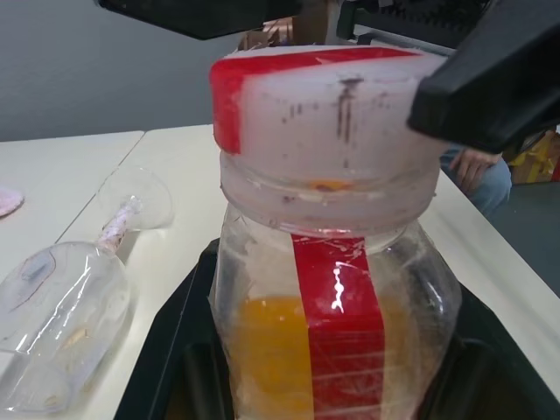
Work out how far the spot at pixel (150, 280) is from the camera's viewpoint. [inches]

10.6 inches

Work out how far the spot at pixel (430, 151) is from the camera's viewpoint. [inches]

2.2 inches

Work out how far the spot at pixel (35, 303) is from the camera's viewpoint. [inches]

8.7 inches

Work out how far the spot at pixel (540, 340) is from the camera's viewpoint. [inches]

8.1 inches

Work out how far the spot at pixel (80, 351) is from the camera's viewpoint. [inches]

8.3 inches

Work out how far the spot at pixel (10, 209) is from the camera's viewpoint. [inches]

15.2 inches

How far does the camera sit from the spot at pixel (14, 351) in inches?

8.3 inches

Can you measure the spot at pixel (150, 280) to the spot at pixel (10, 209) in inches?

9.6 inches

